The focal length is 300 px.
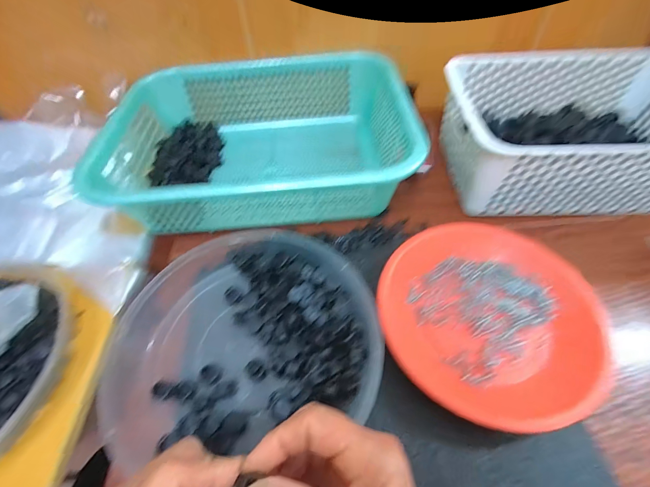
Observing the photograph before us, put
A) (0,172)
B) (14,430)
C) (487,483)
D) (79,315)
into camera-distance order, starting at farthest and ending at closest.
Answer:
1. (0,172)
2. (79,315)
3. (14,430)
4. (487,483)

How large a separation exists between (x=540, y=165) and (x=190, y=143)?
1.564ft

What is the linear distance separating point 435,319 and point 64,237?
1.509 feet

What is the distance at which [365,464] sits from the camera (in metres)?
0.147

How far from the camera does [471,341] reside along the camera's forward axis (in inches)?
11.32

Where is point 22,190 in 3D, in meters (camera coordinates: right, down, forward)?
(-0.407, -0.072, 0.409)

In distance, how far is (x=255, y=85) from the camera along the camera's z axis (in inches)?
19.72

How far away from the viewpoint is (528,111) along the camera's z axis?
1.526 feet

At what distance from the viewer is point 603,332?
265 mm

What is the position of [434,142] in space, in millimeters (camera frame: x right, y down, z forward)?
(171, -158, 475)

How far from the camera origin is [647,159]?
302 mm

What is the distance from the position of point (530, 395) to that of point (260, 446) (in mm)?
223

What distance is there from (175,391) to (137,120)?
0.372 metres

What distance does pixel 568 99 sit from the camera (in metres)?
0.449

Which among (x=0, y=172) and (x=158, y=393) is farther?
(x=0, y=172)

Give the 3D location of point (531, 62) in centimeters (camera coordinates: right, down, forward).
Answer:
(28.1, -24.7, 41.3)

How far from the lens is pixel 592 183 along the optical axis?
1.090ft

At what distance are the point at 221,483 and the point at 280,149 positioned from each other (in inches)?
17.88

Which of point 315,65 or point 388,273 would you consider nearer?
point 388,273

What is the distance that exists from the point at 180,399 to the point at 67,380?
12.5 centimetres

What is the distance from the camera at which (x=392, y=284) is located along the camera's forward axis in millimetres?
310

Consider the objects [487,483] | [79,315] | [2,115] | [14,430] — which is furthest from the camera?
[2,115]

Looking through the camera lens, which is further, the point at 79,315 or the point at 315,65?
the point at 315,65
